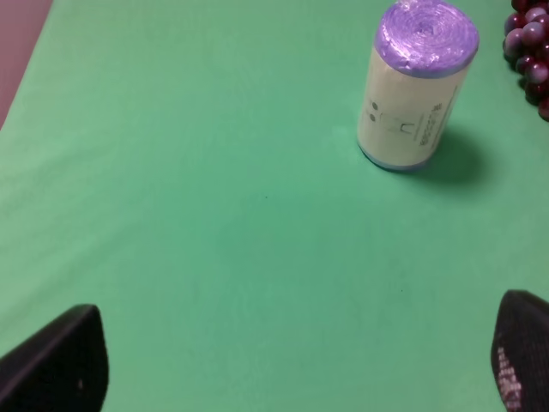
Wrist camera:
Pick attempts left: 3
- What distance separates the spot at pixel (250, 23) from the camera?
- 49.9 cm
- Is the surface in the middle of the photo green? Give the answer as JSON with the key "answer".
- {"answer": "yes"}
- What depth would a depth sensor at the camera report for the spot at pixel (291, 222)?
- 39.0 cm
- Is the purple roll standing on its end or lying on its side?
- Standing on its end
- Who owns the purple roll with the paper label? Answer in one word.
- Unknown
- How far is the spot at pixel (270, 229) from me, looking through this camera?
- 38.6 cm
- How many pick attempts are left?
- There are 3 pick attempts left.
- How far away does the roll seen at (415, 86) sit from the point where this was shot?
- 33.4 cm
